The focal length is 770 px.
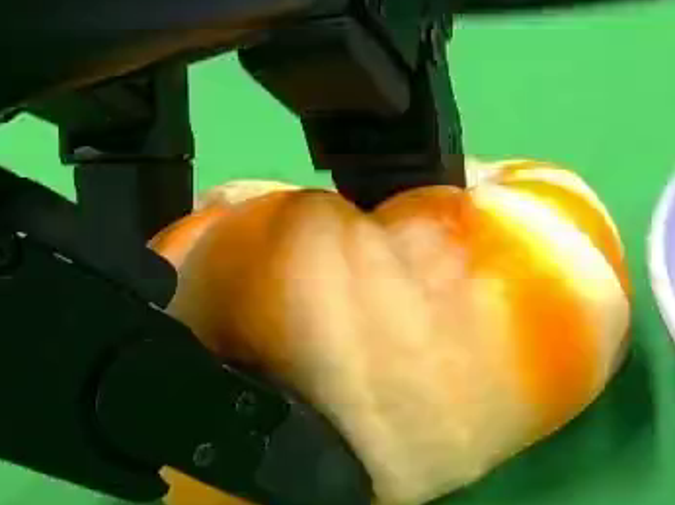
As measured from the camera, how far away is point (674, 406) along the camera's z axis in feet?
0.48

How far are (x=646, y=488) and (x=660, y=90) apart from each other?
0.645 feet

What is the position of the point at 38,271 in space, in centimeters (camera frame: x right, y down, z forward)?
(-3.3, 0.2, 8.4)

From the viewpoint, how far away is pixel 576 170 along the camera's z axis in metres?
0.24

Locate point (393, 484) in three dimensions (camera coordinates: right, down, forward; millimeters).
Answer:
(9, 36, 121)

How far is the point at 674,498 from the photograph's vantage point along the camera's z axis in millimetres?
127

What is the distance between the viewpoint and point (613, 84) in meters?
0.30

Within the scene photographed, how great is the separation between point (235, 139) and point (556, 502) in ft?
0.78

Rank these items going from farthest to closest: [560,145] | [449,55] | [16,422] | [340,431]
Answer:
[449,55]
[560,145]
[340,431]
[16,422]

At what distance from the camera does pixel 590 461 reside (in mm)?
138

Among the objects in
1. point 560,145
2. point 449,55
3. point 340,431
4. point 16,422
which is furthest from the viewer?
point 449,55

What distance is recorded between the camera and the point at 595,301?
12.9cm

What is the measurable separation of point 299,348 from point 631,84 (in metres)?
0.23

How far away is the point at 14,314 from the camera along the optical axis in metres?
0.08

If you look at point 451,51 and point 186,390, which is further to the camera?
point 451,51

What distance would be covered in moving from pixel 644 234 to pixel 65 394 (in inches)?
6.28

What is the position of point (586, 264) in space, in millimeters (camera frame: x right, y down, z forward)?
(42, 2, 130)

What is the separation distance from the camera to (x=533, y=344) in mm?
124

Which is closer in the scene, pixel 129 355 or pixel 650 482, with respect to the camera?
pixel 129 355

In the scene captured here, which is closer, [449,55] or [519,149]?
[519,149]

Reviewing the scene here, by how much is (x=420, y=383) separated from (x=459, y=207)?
0.099 feet

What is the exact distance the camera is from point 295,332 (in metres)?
0.12

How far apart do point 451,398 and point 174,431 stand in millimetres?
45
